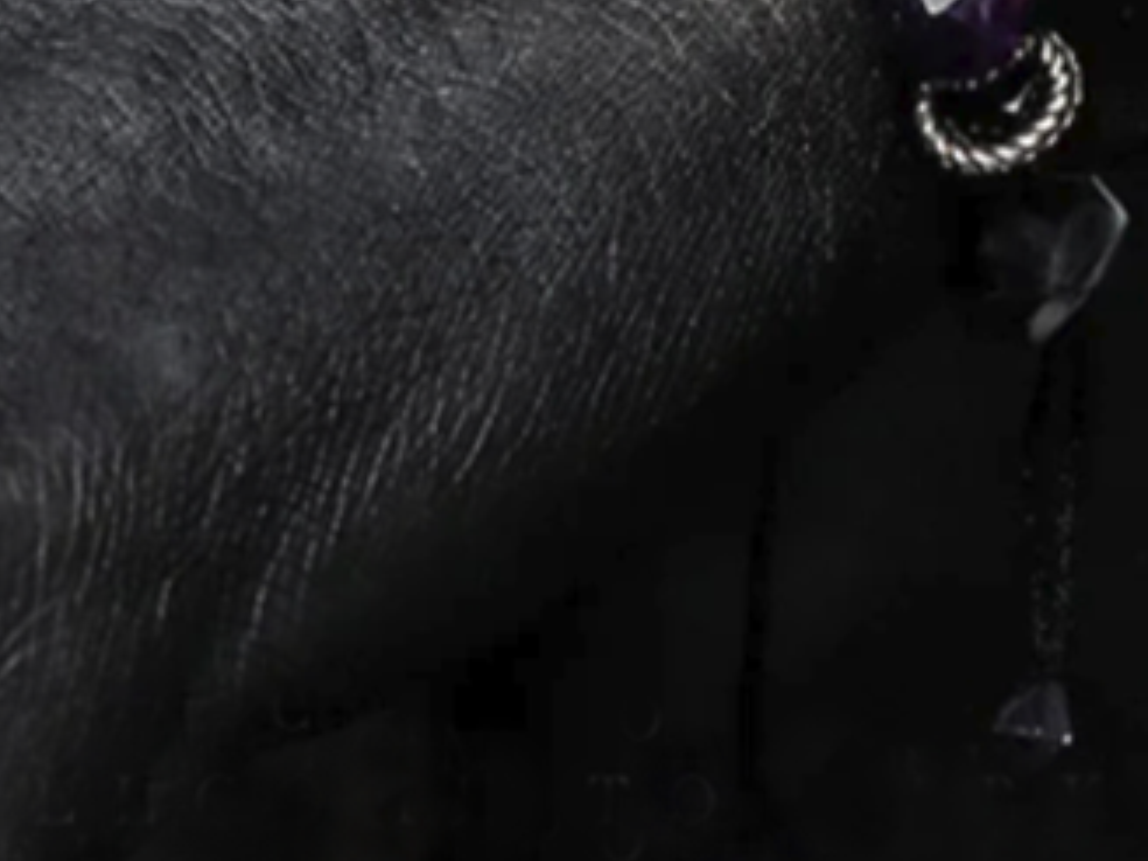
### Compare the depth of the silver spacer bead at pixel (1006, 113) and the surface at (663, 775); which is closer to the camera?
The silver spacer bead at pixel (1006, 113).

### Compare the depth of the surface at (477, 593) and the dark hanging cord at pixel (1051, 547); which is closer to the camera?
The surface at (477, 593).

### Camera-to-surface at (246, 117) range?
0.354 m.

### How much is the distance from the silver spacer bead at pixel (1006, 113) to the dark hanging cord at pixel (1051, 547)?
0.051 m.

### Range to the surface at (285, 656)?
0.339 m.

### Between the surface at (285, 656) and the surface at (246, 117), what's the distance?
0.038 m.

### Find the distance between the surface at (663, 775) and the surface at (477, 593).
0.185 m.

